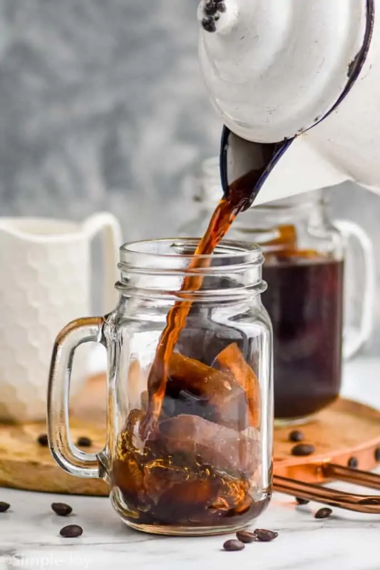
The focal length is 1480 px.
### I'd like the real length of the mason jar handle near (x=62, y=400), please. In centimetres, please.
7.0

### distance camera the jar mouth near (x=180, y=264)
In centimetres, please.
66.1

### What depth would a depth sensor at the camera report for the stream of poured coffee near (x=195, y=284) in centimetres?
66.2

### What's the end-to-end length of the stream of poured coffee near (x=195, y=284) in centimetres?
14.1

